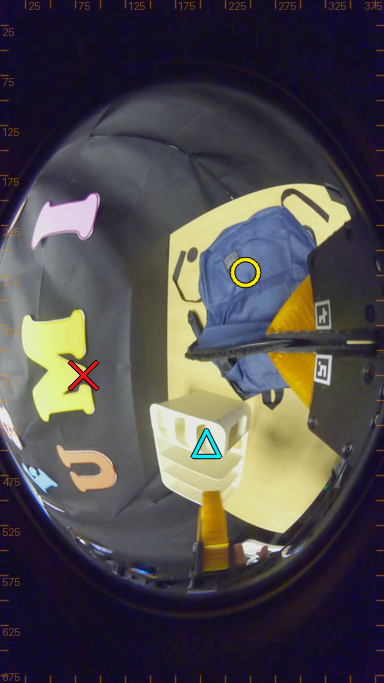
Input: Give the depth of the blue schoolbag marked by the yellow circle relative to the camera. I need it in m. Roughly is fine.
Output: about 0.38 m
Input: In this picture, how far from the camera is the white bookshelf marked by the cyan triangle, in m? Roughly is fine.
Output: about 0.40 m
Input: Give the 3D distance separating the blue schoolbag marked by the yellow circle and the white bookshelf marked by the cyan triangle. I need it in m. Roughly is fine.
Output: about 0.44 m
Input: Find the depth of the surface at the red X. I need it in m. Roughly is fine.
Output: about 0.44 m
